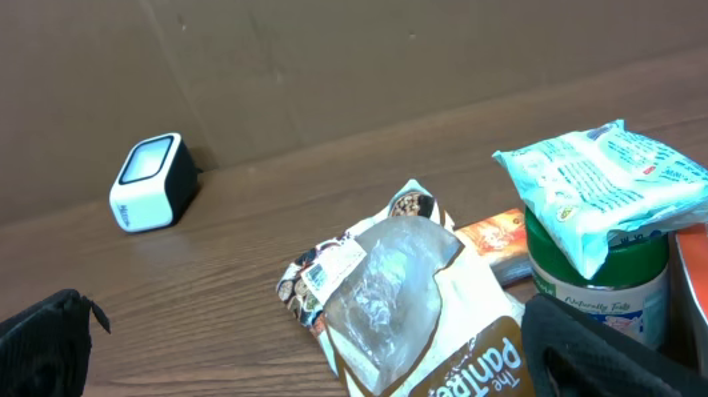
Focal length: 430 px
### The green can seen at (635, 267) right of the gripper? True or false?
True

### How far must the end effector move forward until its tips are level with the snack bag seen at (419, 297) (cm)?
Approx. 13.0 centimeters.

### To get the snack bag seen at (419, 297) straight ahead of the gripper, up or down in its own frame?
To aim directly at the snack bag seen at (419, 297), the end effector must shift, in its own frame, down.

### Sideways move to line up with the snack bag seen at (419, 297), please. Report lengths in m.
Roughly 0.061 meters right for the snack bag seen at (419, 297).

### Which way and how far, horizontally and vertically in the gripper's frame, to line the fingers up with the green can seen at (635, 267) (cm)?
The sideways and vertical offset from the gripper's axis to the green can seen at (635, 267) is 14.0 centimeters right and 5.2 centimeters down.

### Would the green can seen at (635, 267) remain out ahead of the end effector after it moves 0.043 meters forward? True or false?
True

